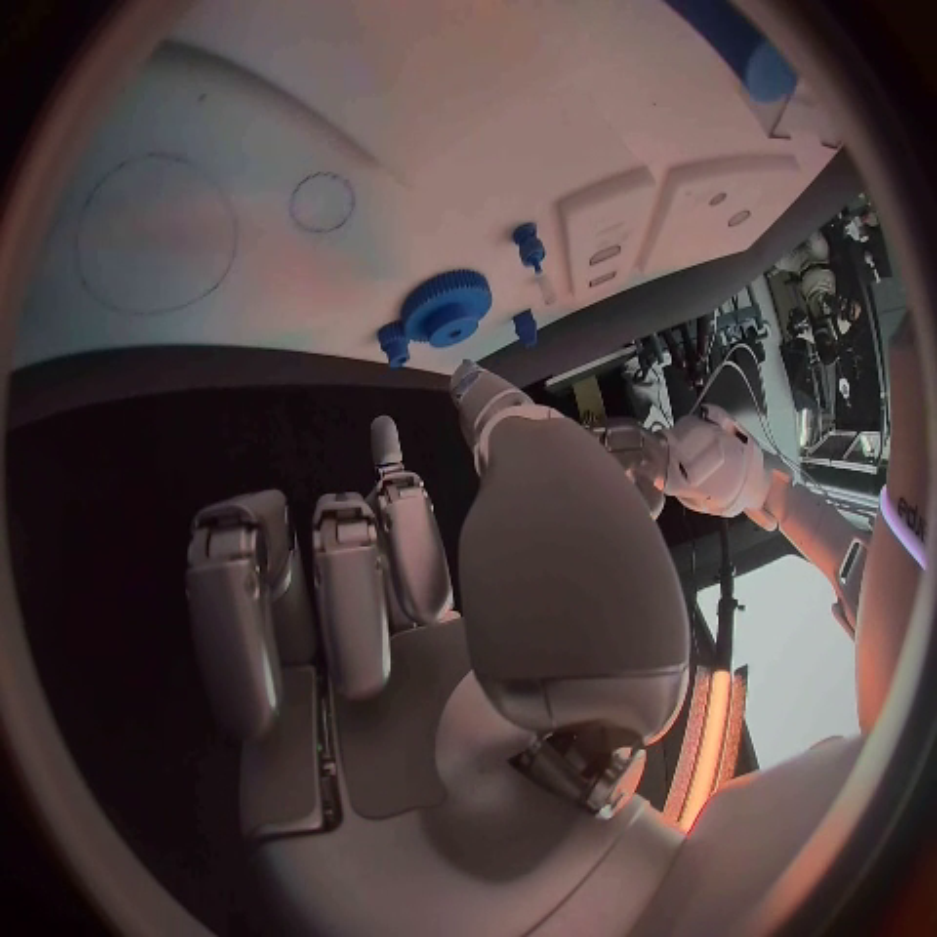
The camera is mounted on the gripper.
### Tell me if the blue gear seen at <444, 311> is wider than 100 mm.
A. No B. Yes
A

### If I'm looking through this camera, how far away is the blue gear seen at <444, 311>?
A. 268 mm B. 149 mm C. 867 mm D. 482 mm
B

